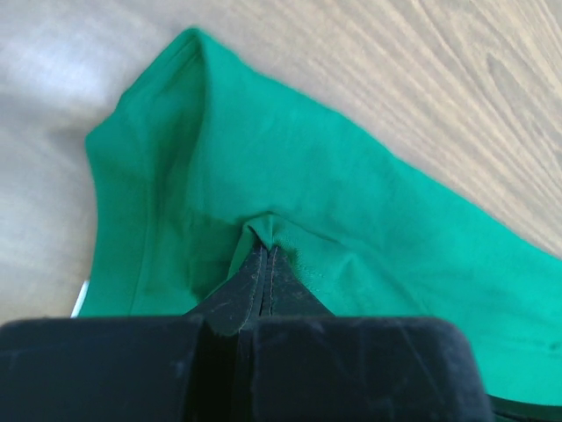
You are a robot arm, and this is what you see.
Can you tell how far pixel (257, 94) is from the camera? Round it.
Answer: around 16 centimeters
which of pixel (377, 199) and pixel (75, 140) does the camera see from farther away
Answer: pixel (377, 199)
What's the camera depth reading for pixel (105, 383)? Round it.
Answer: around 3 centimeters
